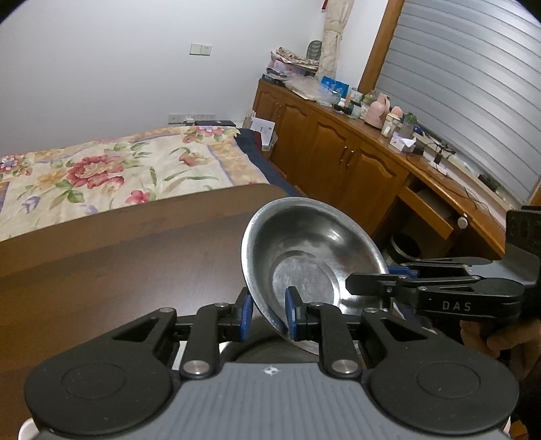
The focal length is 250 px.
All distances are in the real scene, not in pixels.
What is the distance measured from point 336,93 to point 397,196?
3.155 feet

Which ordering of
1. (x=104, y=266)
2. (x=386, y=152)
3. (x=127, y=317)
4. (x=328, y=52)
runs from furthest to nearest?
(x=328, y=52) → (x=386, y=152) → (x=104, y=266) → (x=127, y=317)

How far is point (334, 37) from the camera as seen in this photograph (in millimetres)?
1510

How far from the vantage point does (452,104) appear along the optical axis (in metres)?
1.150

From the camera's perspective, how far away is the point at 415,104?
136.8cm

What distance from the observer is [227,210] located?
1.364 ft

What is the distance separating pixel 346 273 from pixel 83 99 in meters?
2.032

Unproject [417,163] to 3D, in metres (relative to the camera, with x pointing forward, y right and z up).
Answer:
(1.159, 0.756, 0.395)

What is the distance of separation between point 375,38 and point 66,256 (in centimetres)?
211.1

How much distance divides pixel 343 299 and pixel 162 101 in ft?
6.664

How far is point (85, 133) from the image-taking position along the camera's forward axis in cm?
140.3

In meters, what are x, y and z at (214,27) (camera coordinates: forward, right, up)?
(1.382, -0.457, 1.592)

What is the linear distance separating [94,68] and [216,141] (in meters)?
1.187

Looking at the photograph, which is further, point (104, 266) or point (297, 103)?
point (297, 103)

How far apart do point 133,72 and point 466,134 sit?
2.286 meters

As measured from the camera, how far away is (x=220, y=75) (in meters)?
1.723

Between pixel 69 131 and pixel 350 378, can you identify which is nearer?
pixel 350 378

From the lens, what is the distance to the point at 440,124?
4.160ft

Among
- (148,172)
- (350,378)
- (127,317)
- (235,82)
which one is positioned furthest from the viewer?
(235,82)

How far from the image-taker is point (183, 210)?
385mm

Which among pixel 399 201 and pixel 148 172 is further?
pixel 399 201

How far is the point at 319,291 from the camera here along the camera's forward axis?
0.213m

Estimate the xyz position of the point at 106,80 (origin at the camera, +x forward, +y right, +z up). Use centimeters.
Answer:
(123.8, -120.0, 112.3)
